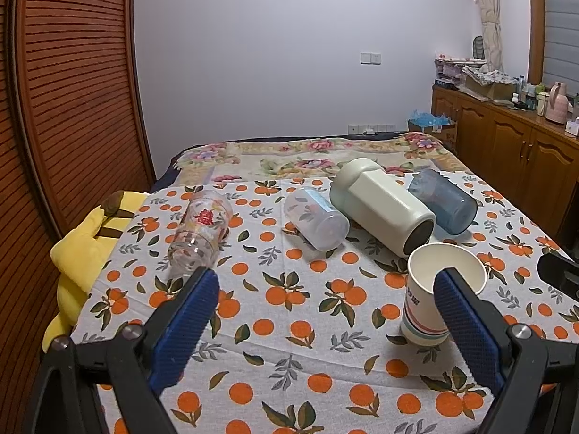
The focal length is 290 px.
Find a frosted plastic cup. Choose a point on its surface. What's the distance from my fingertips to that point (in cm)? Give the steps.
Where the fingertips would meet: pixel (327, 266), depth ≈ 13.1 cm
Frosted plastic cup: pixel (318, 221), depth ≈ 34.9 cm
Ahead = object depth − fingertip depth = 34.9 − 13.1 = 21.8 cm
Right of the fingertips ≈ -1.1 cm
Down from the fingertips ≈ 0.2 cm
Straight-line distance = √(ahead² + right² + down²) = √(21.8² + (-1.1)² + 0.2²) = 21.8 cm
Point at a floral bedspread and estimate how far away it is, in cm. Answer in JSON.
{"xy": [231, 161], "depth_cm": 127.1}
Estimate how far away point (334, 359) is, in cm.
23.2
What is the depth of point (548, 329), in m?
0.232
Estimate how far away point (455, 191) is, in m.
0.398
